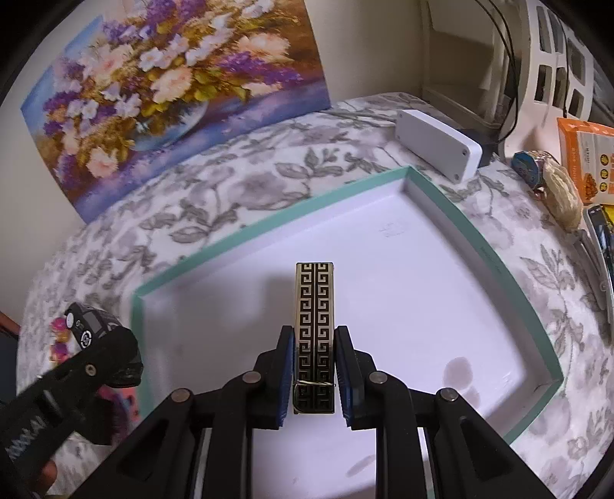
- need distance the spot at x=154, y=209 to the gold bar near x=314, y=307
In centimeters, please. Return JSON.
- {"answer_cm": 30.8}
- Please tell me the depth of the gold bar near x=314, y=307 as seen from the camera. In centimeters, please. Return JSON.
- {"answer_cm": 11.7}
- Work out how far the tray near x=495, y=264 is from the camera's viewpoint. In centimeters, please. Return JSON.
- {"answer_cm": 13.6}
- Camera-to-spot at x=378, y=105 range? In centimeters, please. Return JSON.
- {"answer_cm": 32.9}
